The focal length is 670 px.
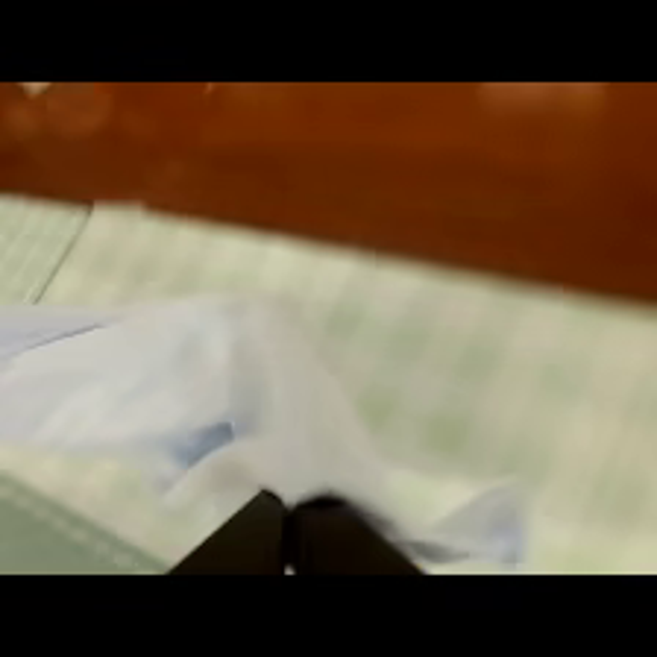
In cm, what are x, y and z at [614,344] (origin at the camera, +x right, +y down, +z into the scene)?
(28.1, -1.7, 57.4)

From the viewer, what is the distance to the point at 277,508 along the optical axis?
0.547 feet

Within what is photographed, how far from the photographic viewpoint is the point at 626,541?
20.64 inches

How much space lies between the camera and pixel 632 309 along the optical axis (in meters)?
0.569

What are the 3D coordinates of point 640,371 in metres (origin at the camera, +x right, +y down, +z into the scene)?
(0.295, 0.005, 0.559)

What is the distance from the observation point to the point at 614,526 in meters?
0.531

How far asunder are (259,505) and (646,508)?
0.467 metres

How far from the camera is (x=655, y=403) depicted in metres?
0.548

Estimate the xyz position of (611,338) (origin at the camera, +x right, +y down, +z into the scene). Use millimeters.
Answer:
(279, -22, 577)

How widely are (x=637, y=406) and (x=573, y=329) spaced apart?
8.4 centimetres

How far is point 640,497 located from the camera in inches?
20.90

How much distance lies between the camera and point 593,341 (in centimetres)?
58.3

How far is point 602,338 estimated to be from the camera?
1.903ft

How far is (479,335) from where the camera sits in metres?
0.626
